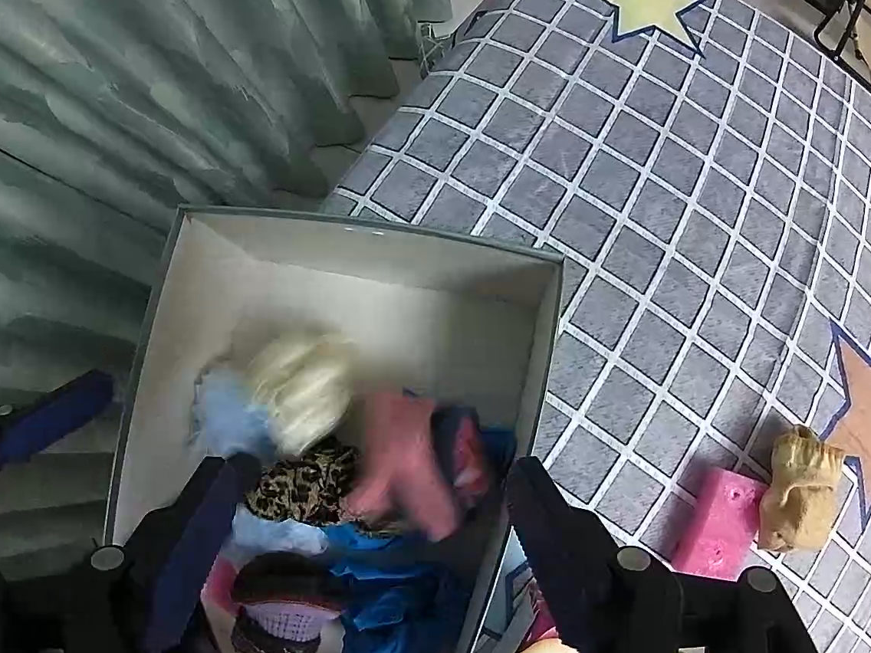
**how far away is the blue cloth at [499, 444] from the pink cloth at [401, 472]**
roughly 0.052 m

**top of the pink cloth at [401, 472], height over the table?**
roughly 0.068 m

